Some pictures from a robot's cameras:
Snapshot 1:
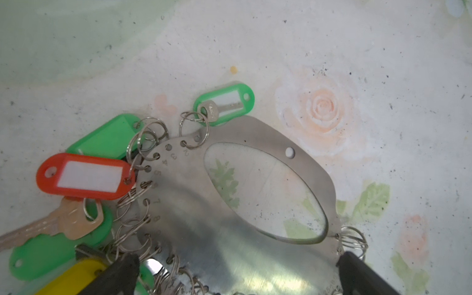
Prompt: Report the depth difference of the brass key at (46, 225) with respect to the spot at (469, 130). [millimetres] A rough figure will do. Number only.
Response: -140

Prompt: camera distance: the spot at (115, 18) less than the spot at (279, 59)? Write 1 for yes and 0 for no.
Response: 1

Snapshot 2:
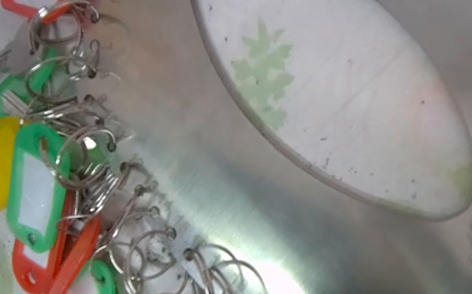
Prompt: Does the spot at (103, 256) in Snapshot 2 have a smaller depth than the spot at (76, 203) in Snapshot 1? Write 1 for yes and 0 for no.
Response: 0

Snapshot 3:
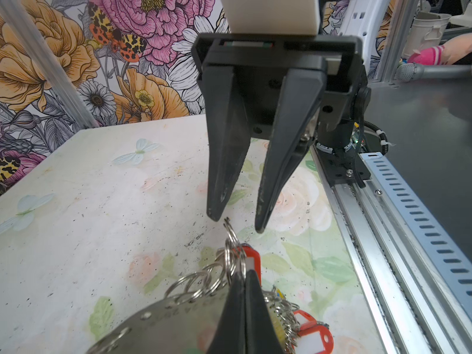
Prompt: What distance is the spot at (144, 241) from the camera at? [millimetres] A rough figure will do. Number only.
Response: 327

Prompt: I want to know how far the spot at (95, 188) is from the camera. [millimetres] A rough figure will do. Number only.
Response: 446

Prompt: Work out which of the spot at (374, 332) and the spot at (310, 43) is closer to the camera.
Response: spot at (310, 43)

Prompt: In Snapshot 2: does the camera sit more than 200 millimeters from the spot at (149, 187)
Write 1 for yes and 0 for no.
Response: 0

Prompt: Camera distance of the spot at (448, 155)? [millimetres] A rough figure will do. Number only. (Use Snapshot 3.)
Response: 336

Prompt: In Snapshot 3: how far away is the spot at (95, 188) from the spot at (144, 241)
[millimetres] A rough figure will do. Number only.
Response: 210

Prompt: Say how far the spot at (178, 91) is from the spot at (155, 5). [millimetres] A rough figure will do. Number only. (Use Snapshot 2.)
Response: 32

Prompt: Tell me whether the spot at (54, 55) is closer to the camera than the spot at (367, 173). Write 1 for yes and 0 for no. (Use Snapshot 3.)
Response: 0

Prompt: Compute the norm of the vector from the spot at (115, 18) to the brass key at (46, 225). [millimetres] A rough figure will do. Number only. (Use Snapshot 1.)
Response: 125

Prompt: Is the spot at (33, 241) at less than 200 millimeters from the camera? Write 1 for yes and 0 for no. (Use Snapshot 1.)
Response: 1

